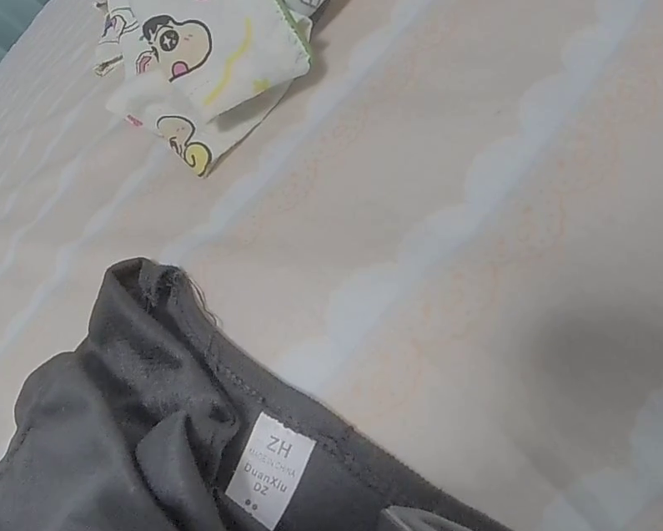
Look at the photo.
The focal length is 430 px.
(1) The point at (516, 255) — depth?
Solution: The point at (516, 255) sits about 11.9 centimeters away.
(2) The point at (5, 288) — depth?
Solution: The point at (5, 288) sits about 23.3 centimeters away.
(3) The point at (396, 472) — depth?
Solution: The point at (396, 472) sits about 10.3 centimeters away.
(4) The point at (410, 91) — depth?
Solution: The point at (410, 91) sits about 16.1 centimeters away.
